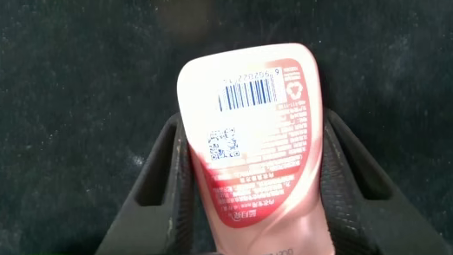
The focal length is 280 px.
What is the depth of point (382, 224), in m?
0.069
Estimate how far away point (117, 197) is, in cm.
12.7
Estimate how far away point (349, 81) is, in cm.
12.8
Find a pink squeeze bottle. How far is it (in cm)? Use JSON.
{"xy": [249, 98], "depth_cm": 9.6}
